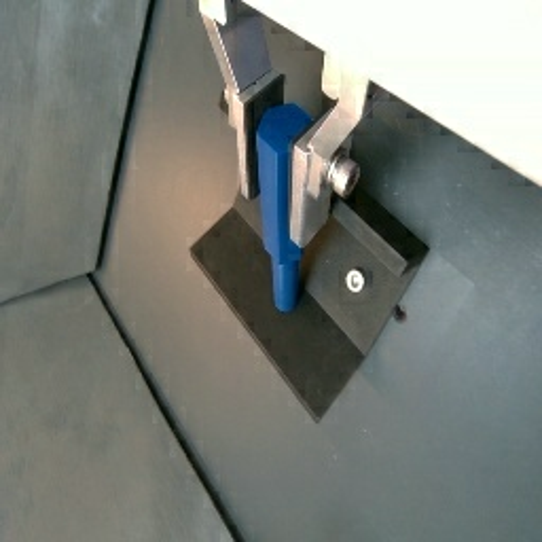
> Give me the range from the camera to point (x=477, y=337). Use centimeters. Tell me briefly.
About 16.3 centimeters.
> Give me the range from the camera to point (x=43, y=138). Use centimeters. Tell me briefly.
About 31.3 centimeters.
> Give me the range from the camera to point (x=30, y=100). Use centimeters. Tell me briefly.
About 30.0 centimeters.
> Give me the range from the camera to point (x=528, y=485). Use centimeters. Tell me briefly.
About 15.7 centimeters.
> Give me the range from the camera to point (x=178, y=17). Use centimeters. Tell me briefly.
About 26.5 centimeters.
